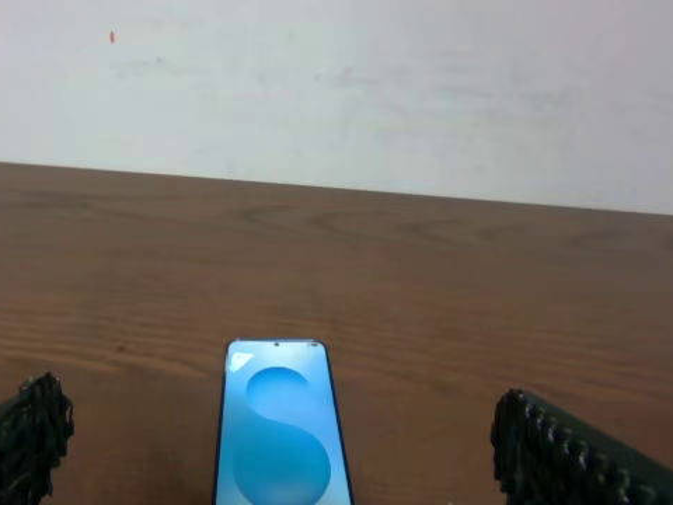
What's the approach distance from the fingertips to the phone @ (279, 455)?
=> 11.3 cm.
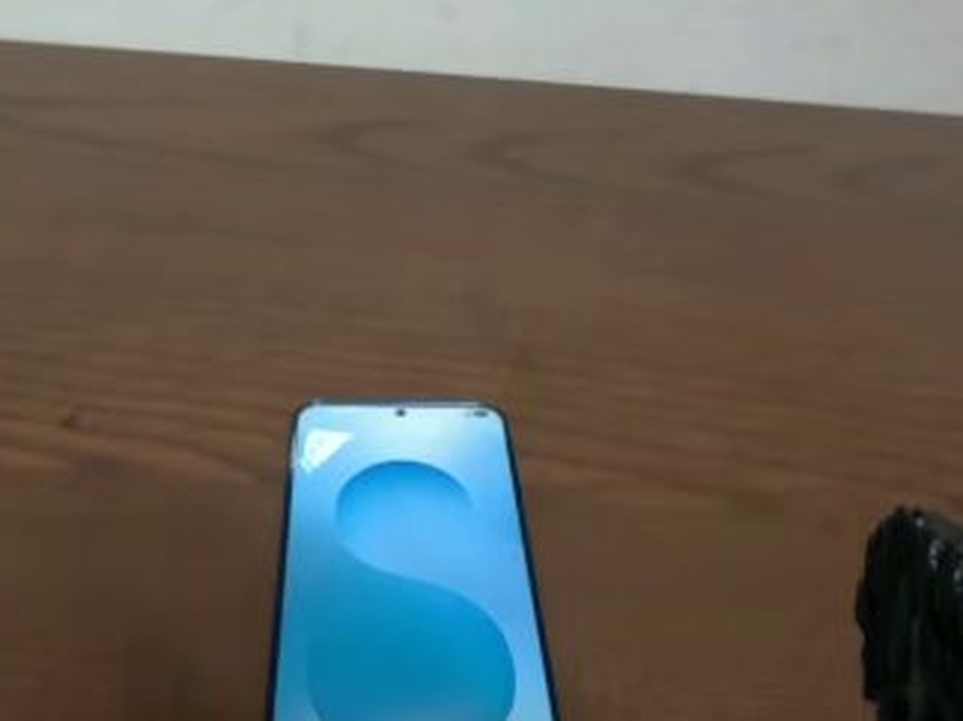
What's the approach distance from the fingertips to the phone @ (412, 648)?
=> 11.2 cm.
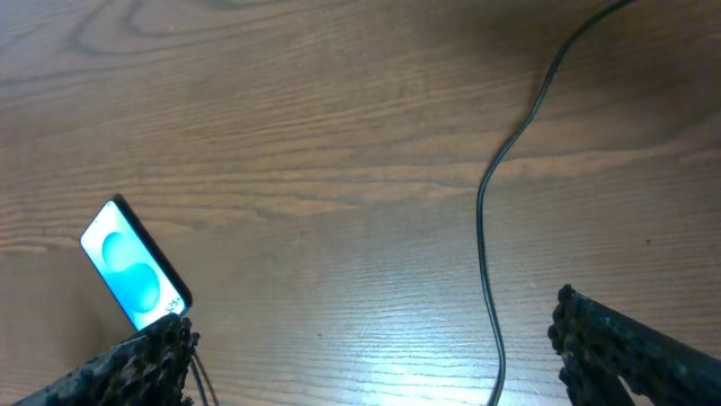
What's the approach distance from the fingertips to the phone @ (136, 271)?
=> 25.0 cm.
